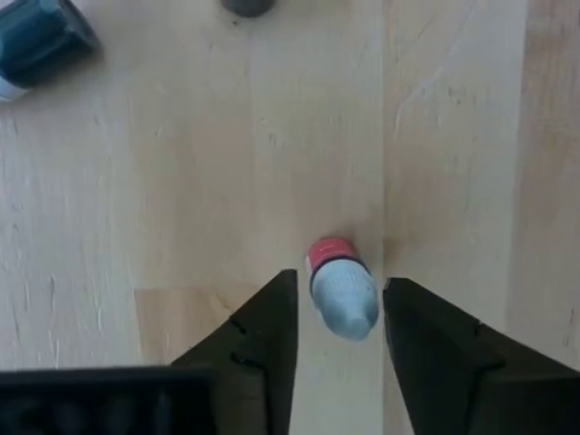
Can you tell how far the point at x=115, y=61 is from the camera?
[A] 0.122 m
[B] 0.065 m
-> A
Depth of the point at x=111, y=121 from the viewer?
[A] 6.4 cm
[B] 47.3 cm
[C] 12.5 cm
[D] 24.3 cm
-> C
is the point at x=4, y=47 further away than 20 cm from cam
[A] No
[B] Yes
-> A
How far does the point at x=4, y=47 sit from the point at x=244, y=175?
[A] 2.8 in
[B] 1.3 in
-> A
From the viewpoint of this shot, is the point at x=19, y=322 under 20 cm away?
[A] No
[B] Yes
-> B
